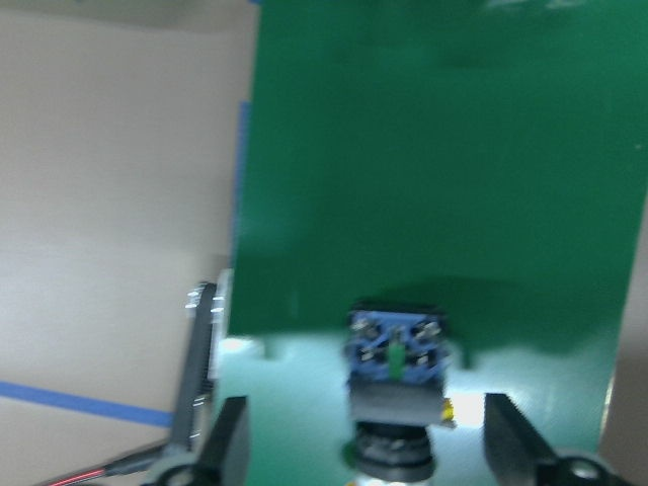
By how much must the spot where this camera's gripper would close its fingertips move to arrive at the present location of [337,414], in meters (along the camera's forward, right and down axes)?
(0.024, -0.008, 0.009)

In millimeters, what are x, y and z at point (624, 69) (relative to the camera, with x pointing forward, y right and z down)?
(161, 102, -60)

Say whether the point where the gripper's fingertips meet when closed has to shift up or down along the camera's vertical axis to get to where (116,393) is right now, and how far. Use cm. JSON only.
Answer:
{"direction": "down", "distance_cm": 3.1}

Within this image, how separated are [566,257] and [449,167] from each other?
53mm

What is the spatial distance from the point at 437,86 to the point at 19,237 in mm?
253

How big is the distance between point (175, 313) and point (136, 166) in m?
0.087

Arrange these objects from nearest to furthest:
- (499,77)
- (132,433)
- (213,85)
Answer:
(499,77) → (213,85) → (132,433)

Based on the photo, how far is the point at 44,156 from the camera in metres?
0.273

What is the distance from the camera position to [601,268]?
166 mm

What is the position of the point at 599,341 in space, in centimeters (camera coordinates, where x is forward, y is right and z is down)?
(16.8, 9.8, 3.5)

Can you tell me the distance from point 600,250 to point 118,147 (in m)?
0.244

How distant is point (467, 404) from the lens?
0.177 metres

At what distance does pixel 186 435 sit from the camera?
0.704ft

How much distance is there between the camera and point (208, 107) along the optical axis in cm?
25.9

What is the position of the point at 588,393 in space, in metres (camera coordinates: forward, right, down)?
(0.170, 0.095, 0.054)

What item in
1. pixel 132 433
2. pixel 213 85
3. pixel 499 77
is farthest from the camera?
pixel 132 433

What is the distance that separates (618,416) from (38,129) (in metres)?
0.355

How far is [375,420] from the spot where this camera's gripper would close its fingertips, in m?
0.011

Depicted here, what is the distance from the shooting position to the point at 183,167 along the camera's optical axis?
26.3 cm

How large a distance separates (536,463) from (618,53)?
137 millimetres

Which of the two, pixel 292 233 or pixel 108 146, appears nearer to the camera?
pixel 292 233

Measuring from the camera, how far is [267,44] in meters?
0.179

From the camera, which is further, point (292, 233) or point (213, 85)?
point (213, 85)

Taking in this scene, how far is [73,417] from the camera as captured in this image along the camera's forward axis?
0.283 metres

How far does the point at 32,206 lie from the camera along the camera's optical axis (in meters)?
0.276

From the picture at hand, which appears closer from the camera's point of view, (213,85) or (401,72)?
(401,72)

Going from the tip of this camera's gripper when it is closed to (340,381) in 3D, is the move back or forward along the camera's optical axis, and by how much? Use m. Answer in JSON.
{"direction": "forward", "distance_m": 0.023}
